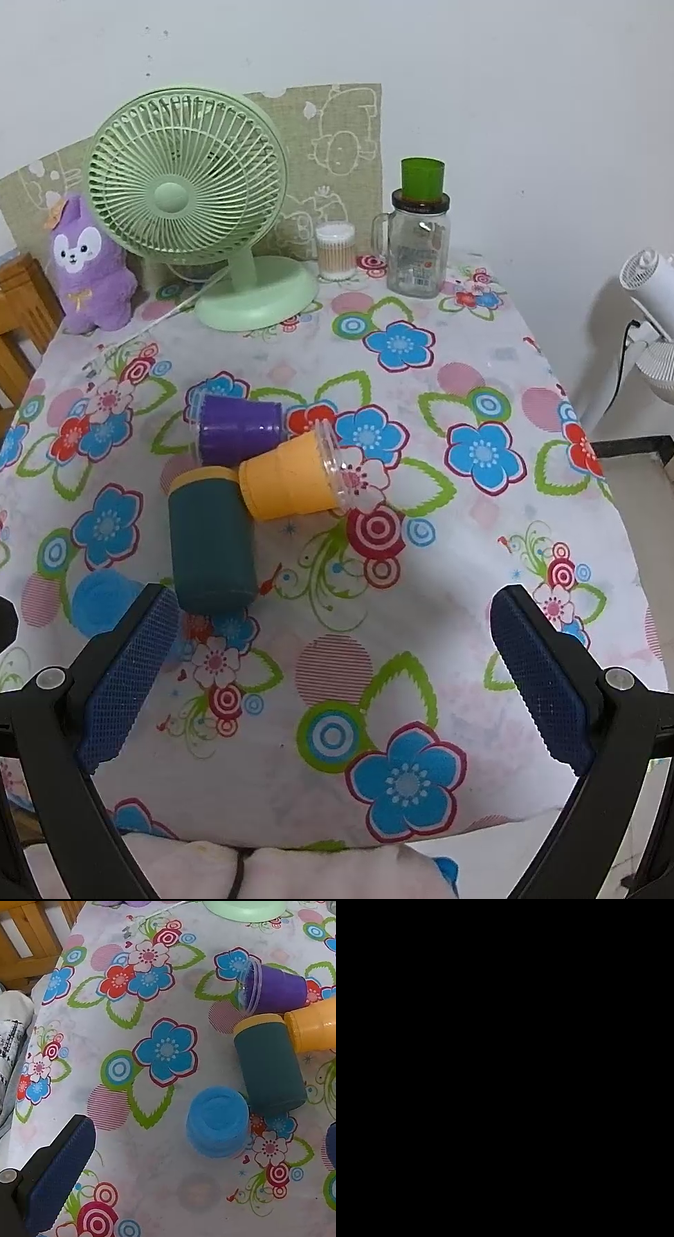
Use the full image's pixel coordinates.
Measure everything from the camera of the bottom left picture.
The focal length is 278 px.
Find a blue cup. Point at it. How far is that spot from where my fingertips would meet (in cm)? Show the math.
Where the fingertips would meet: at (208, 1110), depth ≈ 13.1 cm
Blue cup: at (218, 1122), depth ≈ 24.0 cm
Forward = object depth - fingertip depth = 24.0 - 13.1 = 10.9 cm
Right of the fingertips ≈ 0.9 cm
Down from the fingertips ≈ 4.1 cm
Total distance = √(forward² + right² + down²) = √(10.9² + 0.9² + 4.1²) = 11.7 cm
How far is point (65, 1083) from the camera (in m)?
0.34
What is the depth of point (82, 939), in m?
0.48
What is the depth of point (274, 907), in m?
0.50
